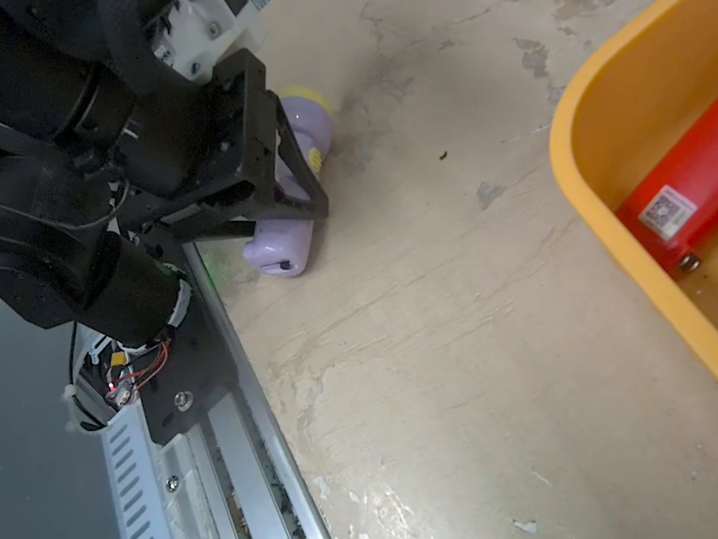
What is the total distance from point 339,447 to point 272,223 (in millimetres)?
138

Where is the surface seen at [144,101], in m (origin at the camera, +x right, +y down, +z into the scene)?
(-0.103, -0.073, 0.251)

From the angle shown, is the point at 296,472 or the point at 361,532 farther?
the point at 296,472

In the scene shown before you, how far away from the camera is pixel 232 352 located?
33.9 centimetres

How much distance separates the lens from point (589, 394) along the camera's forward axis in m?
0.212

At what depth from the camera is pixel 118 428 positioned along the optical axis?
1.181 feet

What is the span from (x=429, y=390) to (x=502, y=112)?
6.64 inches

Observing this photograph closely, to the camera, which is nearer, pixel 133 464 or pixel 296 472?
pixel 296 472

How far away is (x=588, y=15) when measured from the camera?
31.7cm

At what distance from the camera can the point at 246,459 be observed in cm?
29.2

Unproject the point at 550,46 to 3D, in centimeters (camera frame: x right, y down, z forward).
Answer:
(12.0, -12.7, 32.1)

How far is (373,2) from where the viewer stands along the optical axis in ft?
1.467

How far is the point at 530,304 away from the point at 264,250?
0.167 meters

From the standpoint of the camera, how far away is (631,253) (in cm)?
15.8

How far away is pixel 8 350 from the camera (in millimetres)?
495

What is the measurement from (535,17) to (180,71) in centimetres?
22.9

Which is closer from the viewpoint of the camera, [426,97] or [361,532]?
[361,532]
